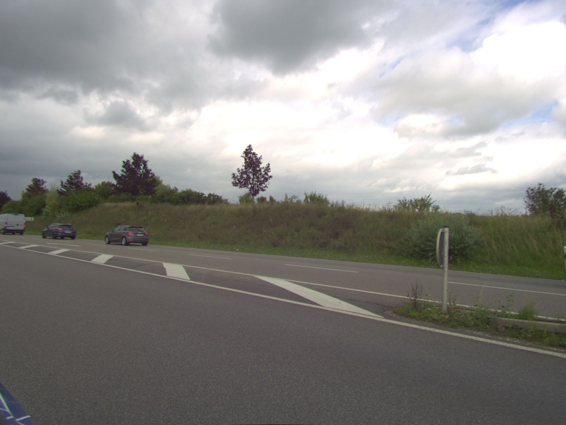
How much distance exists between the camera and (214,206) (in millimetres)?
41310

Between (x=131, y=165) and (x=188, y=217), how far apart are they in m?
14.0

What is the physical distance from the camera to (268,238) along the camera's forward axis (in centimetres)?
2481

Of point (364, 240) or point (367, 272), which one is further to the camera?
point (364, 240)

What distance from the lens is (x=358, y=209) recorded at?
24.1m

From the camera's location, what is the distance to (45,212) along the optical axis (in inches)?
2176

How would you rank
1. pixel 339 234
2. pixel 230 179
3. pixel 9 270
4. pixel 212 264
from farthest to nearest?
pixel 230 179
pixel 339 234
pixel 212 264
pixel 9 270

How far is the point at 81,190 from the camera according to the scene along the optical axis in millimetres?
55640

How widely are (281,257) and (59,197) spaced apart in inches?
2014

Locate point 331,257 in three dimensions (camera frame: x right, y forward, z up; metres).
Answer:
(2.73, 19.91, -2.45)

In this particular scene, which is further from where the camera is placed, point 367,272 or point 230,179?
point 230,179

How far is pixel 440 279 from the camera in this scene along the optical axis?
10.5 meters

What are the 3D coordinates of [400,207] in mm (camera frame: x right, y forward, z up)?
(7837, 23667, 314)

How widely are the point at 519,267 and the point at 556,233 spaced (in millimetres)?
3358

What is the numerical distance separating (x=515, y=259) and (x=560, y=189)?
9.86m

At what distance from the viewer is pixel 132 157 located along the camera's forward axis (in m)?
43.6

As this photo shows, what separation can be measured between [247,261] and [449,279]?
7.82 meters

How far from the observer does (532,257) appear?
50.3 feet

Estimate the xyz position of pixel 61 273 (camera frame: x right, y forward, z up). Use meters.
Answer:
(-6.16, 9.67, -1.64)

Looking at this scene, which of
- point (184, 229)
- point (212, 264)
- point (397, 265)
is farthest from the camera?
point (184, 229)

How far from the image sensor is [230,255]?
18061 mm

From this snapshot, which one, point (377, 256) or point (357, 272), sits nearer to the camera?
point (357, 272)

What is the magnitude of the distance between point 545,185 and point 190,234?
2599 cm
